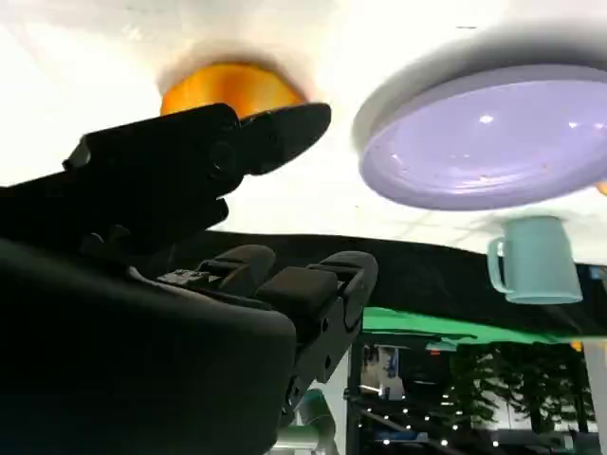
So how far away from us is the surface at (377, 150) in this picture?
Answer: 29.4 centimeters.
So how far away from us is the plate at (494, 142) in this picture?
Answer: 29.5 centimeters.
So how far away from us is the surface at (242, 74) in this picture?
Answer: 22.6 centimeters.
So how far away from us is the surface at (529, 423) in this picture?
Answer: 386.4 centimeters.
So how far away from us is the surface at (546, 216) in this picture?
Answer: 43.8 centimeters.
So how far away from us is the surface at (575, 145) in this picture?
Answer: 28.2 centimeters.
